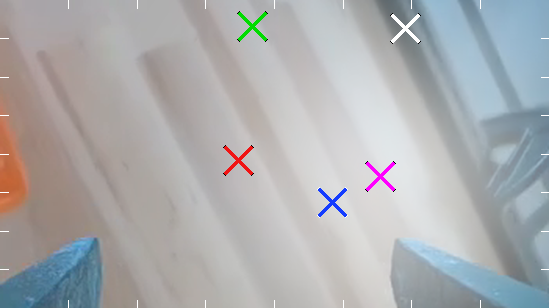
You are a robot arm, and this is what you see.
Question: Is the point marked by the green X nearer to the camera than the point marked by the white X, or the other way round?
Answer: point marked by the green X

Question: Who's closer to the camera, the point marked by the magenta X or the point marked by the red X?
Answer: point marked by the red X

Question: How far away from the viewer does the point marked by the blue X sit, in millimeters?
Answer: 334

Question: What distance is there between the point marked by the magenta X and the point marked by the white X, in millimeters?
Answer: 105

